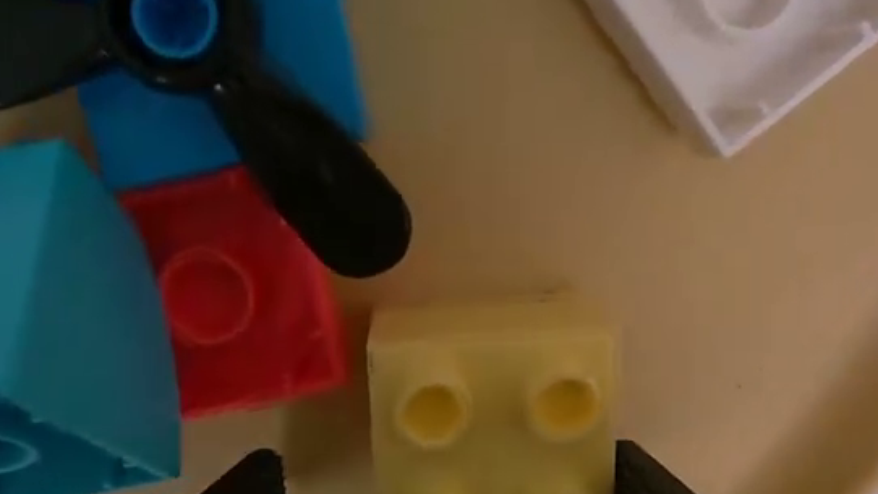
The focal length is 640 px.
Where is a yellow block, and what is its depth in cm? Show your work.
Position in the image: (496, 459)
Opposite edges: (373, 458), (614, 442)
Size in the image = √((614 − 373)² + (458 − 442)²) = 242 px
Physical size ≈ 3.2 cm
Depth = focal length × physical size / size in the image = 640 × 3.2 / 242 = 8.5 cm
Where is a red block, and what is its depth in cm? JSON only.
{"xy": [219, 327], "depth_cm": 8.7}
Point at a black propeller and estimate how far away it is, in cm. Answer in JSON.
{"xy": [300, 156], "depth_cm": 7.0}
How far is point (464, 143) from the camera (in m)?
0.095
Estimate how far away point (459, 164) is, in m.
0.096
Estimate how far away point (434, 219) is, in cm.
9.7
